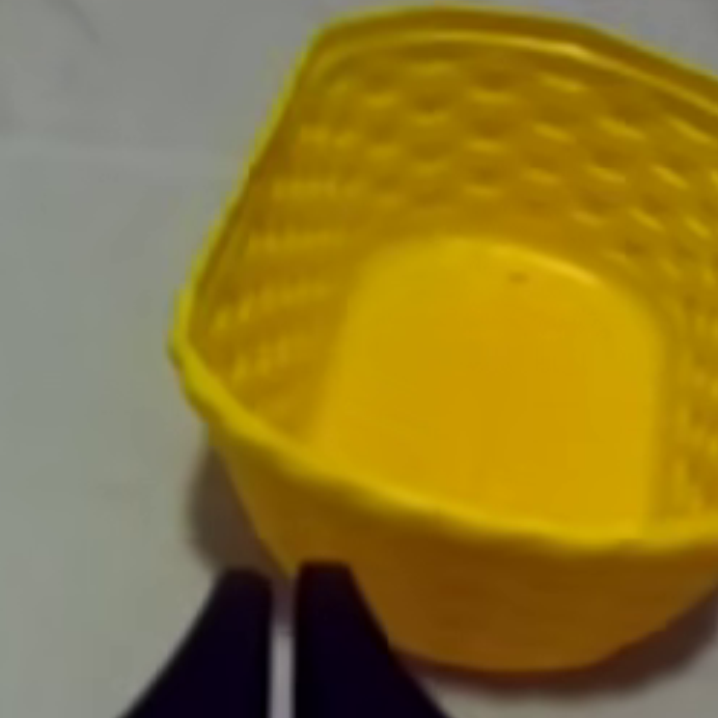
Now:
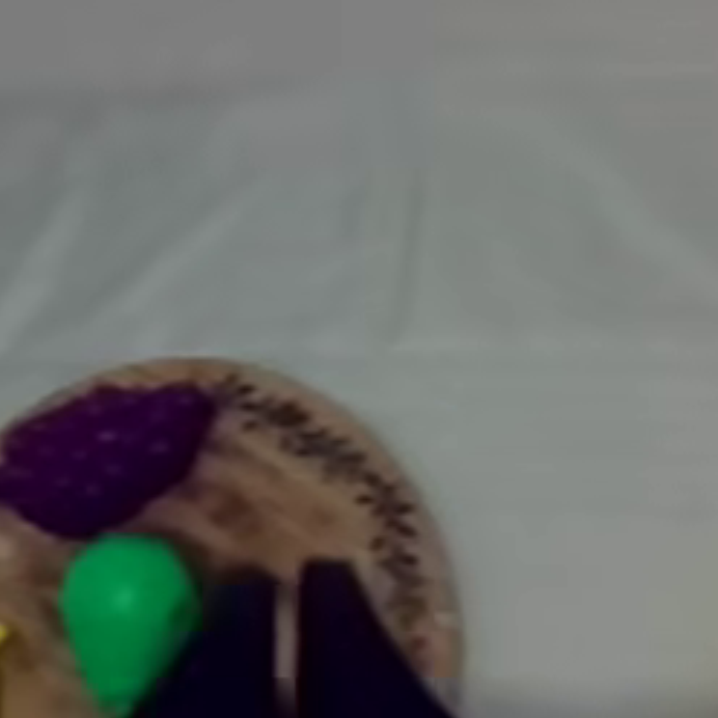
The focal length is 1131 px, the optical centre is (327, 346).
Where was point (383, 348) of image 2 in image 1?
out of view
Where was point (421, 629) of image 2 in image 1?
out of view
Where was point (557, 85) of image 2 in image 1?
out of view
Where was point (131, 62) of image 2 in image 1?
out of view
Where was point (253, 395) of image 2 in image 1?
out of view
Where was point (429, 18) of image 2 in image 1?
out of view
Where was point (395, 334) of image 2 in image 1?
out of view
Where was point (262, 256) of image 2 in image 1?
out of view
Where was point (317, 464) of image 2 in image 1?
out of view
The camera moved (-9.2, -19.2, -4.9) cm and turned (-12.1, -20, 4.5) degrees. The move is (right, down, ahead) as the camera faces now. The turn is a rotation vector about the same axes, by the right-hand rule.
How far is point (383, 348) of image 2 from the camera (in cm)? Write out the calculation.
In image 1: out of view, so can't triangulate
Depth by eye ≈ 56.3 cm
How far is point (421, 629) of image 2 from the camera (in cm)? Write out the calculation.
In image 1: out of view, so can't triangulate
Depth by eye ≈ 47.6 cm
